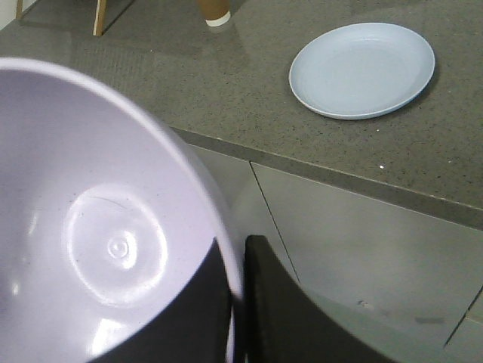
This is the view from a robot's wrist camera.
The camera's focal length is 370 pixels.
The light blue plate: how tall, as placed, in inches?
1.1 in

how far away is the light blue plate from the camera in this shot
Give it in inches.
24.7 in

